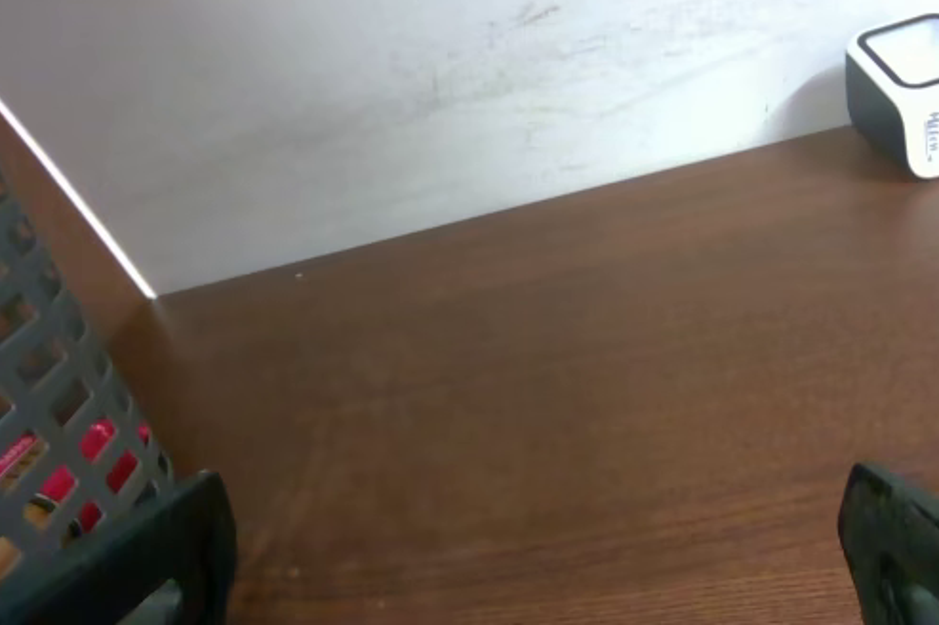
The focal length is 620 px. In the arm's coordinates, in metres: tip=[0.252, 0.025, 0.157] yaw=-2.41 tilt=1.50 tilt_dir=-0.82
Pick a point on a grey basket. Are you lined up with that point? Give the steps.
Grey basket: at (25, 380)
Where the gripper would land if it went straight down: below the picture
Gap right in the picture: about -0.237 m
Gap up in the picture: about 0.140 m
Picture right, in the arm's axes = (cos(yaw), sin(yaw)) = (cos(-2.41), sin(-2.41)) = (-0.744, -0.668)
Picture up, in the arm's axes = (-sin(yaw), cos(yaw)) = (0.668, -0.744)
Move = gap right * picture right + gap up * picture up = -0.237 * (-0.744, -0.668) + 0.140 * (0.668, -0.744) = (0.270, 0.054) m
New position = tip + move = (0.252, 0.025) + (0.270, 0.054) = (0.522, 0.079) m
Length of the move = sqrt(0.270^2 + 0.054^2) = 0.275 m
Lined up (within 0.02 m)? 0.275 >= 0.02, so no
